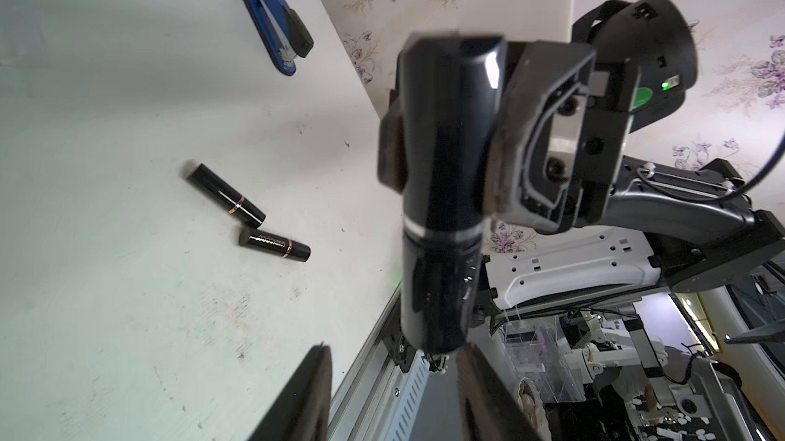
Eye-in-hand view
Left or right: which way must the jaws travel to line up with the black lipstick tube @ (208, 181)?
left

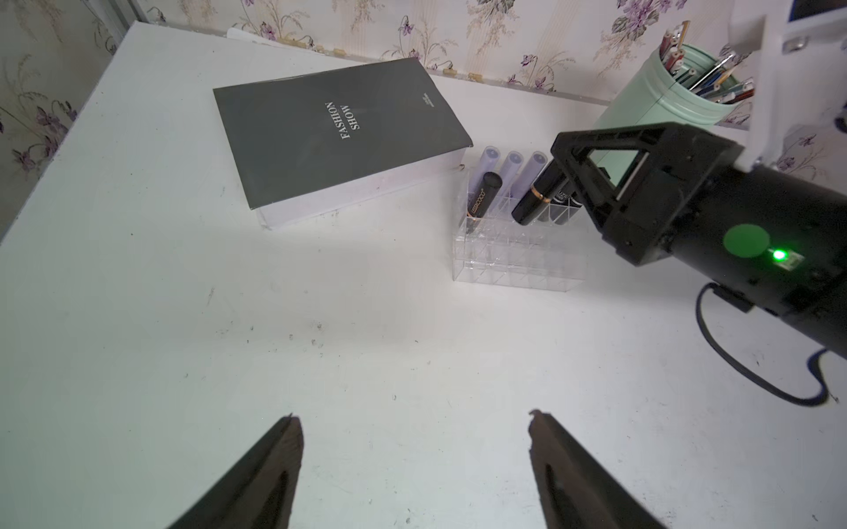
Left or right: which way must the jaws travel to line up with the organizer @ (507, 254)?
right

